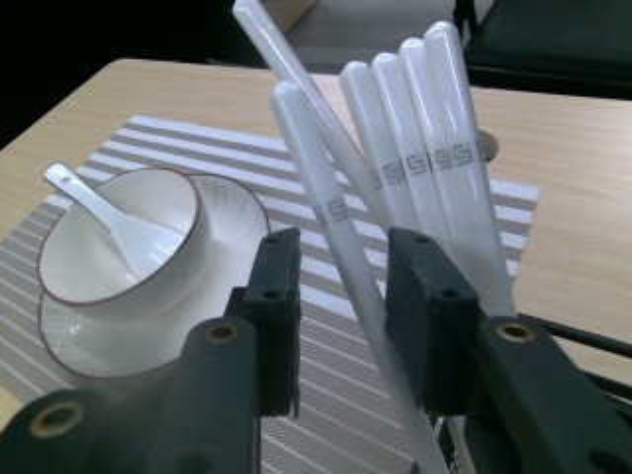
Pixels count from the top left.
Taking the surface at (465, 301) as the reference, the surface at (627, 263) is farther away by 19.5 cm.
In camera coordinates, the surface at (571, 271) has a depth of 27.4 cm.
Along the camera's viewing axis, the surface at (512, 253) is 29.1 cm out.
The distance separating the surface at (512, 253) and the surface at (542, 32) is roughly 73.7 cm.
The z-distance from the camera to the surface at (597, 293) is 26.2 cm.
